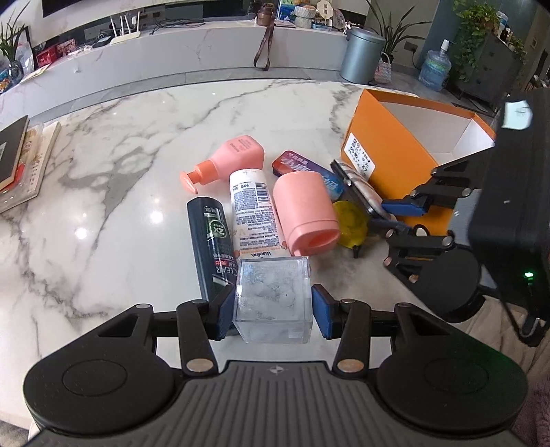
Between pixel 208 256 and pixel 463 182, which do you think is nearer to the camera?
pixel 463 182

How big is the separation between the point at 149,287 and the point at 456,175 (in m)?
0.287

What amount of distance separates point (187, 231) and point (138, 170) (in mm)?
132

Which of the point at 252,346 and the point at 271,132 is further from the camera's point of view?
the point at 271,132

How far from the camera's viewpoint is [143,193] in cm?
29.1

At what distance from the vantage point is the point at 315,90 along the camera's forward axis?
50.0cm

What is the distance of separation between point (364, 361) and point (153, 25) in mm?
1943

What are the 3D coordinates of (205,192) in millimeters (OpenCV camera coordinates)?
(-86, -45, 303)

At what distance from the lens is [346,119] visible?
1.457ft

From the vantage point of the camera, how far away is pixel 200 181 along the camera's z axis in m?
0.285

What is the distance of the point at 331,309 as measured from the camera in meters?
0.106

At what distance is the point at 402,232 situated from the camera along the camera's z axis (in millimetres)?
182

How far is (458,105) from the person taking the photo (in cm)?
189.0

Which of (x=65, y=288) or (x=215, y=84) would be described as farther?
(x=215, y=84)

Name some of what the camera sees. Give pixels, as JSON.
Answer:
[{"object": "clear plastic box", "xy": [273, 303]}]

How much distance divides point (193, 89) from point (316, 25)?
156.5 centimetres

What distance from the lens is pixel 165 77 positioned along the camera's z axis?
4.348ft

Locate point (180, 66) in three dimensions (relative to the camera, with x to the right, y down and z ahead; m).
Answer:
(-0.612, -1.051, 1.320)
